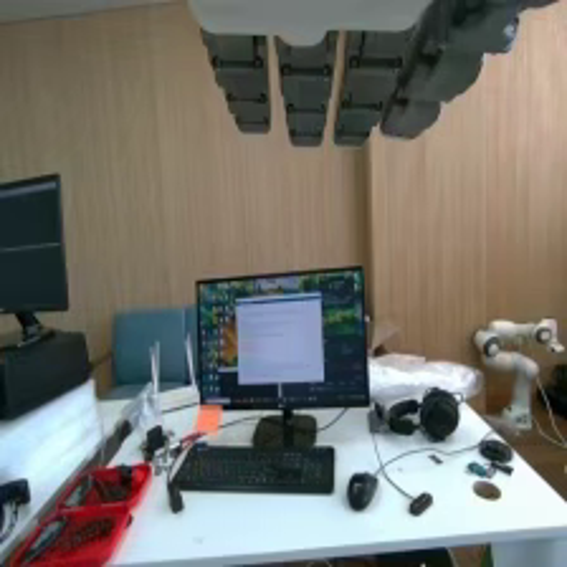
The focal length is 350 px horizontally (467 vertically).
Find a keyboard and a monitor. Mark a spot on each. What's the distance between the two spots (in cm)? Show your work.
Keyboard: at (254, 469), depth ≈ 95.7 cm
Monitor: at (282, 340), depth ≈ 109.9 cm
Offset in the image plane ≈ 26.3 cm
Depth offset = 109.9 − 95.7 = 14.2 cm
Distance = √(offset in the image plane² + depth offset²) = √(26.3² + 14.2²) = 29.9 cm
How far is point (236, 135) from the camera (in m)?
2.698
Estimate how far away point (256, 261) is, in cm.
276.5
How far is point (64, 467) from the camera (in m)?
1.115
